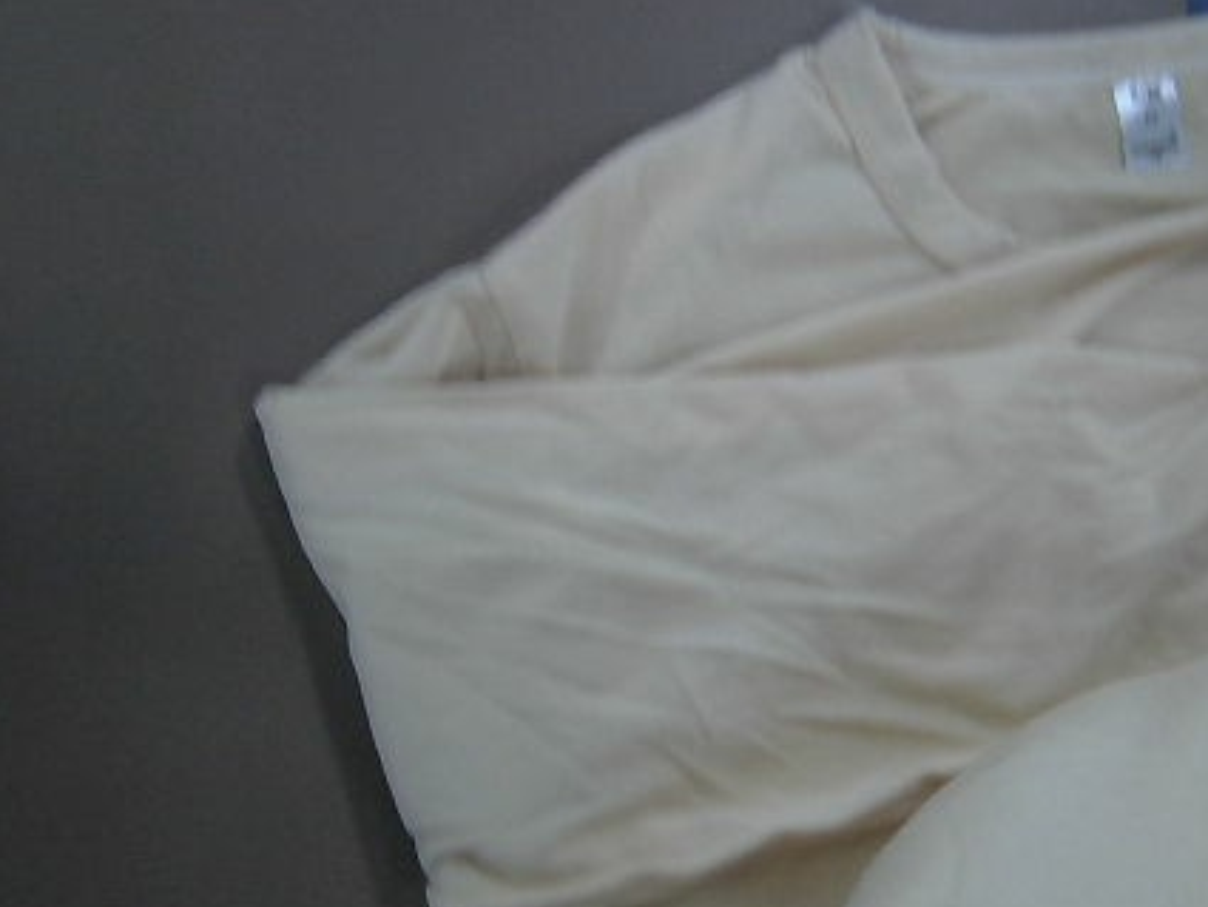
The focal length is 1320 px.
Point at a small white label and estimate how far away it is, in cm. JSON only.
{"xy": [1146, 100], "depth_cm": 39.0}
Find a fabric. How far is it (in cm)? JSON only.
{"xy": [882, 430], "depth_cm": 36.1}
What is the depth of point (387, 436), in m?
0.329
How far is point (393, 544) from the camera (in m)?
0.324
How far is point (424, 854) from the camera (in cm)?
31.8
